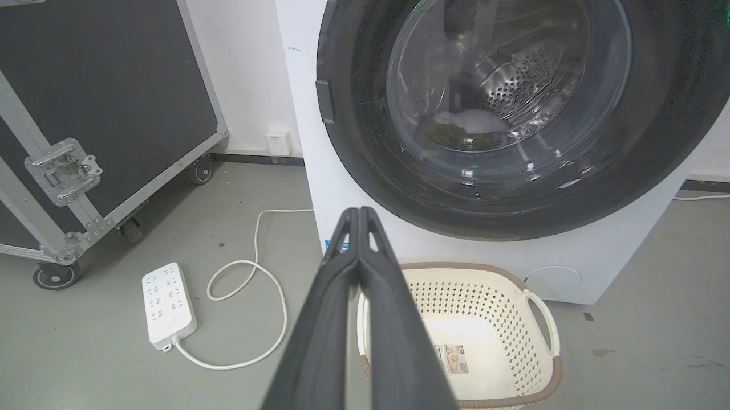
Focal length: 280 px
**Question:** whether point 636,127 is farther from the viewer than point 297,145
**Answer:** No

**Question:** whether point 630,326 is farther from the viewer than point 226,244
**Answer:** No

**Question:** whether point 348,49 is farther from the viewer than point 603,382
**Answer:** No

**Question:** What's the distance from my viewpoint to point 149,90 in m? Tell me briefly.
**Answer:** About 0.824 meters from the camera.

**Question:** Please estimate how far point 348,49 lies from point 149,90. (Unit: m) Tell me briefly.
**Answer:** Somewhere around 0.782 meters.

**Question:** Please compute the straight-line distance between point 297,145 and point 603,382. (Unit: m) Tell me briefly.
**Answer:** Around 1.136 meters, point to point.

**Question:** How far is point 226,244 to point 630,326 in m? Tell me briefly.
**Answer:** Straight line: 1.044 meters.

